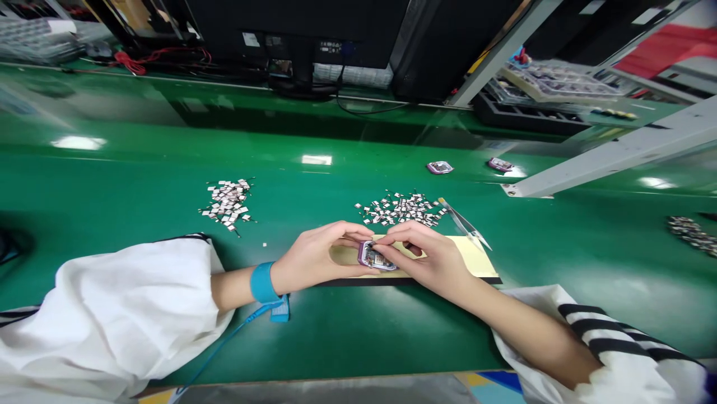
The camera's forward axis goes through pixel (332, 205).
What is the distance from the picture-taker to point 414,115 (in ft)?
1.807

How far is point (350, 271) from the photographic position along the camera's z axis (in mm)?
176

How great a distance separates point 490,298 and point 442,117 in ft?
2.209

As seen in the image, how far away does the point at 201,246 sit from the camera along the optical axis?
0.186 m

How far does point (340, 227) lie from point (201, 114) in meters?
0.787

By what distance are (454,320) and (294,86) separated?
0.748 metres

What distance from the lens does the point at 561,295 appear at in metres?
0.187

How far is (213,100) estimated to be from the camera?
57.7cm

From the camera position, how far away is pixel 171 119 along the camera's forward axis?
0.618m

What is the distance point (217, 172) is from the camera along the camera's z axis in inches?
26.81

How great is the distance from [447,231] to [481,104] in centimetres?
55.0

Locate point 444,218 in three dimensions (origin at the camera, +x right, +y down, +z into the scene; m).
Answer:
(0.185, 0.028, 0.288)

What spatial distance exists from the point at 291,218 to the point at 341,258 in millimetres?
104

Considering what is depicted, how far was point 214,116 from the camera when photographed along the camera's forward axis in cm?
61.9

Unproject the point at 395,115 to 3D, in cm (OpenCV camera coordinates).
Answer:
(17.9, -34.5, 50.2)

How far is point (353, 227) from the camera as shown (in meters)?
0.178

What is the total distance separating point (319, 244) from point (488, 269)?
10.19 inches

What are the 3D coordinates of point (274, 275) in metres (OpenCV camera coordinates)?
(-0.057, 0.090, 0.169)
